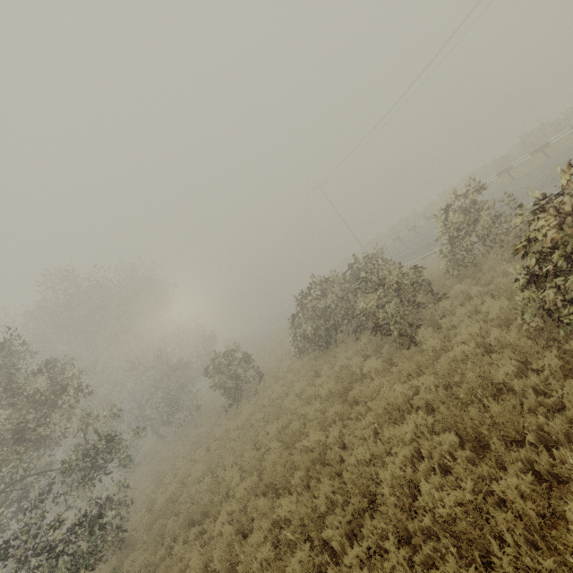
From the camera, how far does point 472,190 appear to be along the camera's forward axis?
32.4ft

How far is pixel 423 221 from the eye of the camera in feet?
80.8

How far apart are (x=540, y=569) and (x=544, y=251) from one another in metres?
4.18

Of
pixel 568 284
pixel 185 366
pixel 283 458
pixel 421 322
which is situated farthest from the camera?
pixel 185 366

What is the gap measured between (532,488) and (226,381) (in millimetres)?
15650

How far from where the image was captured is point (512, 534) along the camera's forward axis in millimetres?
3516

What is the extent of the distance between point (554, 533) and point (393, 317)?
6.09m

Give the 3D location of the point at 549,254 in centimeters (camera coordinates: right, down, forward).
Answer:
(458, -55, 500)

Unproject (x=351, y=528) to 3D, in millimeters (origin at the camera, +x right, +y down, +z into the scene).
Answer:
(1197, 4464, 5281)

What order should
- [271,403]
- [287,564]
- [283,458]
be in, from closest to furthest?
1. [287,564]
2. [283,458]
3. [271,403]

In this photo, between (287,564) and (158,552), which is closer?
(287,564)

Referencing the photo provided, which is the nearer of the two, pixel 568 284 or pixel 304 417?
pixel 568 284

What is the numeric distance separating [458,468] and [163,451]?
22192 mm

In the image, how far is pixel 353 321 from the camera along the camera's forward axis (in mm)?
12906

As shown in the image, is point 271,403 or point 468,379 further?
point 271,403

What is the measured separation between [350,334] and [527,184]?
1187 cm

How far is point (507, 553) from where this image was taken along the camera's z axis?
331cm

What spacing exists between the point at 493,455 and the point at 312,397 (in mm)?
6715

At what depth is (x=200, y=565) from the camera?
6738 millimetres

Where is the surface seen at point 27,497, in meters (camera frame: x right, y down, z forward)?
(-9.62, 7.83, 10.63)

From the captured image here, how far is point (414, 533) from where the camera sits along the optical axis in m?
4.41

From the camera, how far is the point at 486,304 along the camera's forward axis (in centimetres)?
792
